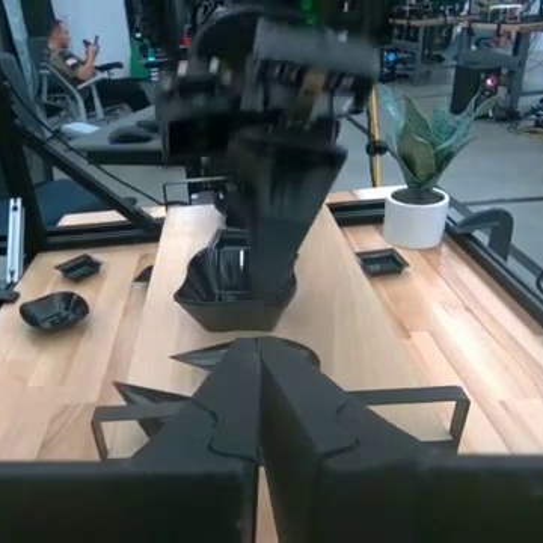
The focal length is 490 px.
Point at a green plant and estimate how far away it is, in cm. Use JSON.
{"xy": [424, 142], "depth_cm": 69.6}
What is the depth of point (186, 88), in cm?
28.4
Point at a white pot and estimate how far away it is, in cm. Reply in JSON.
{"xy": [415, 220], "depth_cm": 76.2}
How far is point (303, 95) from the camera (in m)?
0.240
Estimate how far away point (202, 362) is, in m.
0.320
